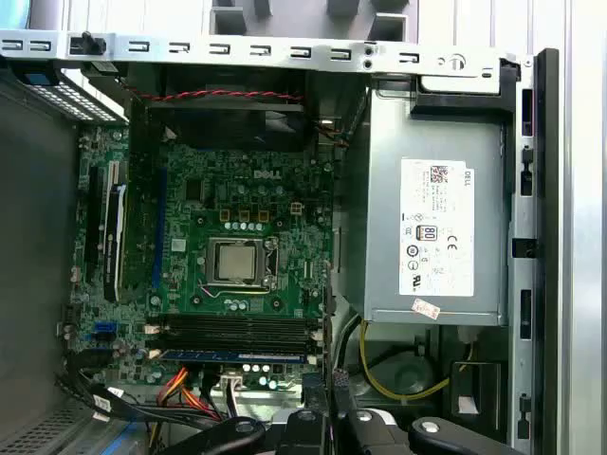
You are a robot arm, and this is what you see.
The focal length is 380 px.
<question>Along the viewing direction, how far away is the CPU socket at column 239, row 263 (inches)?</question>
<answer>roughly 13.7 inches</answer>
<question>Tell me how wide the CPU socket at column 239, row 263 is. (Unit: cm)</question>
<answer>roughly 4.5 centimeters</answer>
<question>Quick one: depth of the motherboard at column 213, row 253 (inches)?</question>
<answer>roughly 13.8 inches</answer>
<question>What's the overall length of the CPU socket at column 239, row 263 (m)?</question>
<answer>roughly 0.066 meters</answer>
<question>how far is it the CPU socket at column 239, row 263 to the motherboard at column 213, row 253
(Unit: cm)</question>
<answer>roughly 2.6 centimeters</answer>
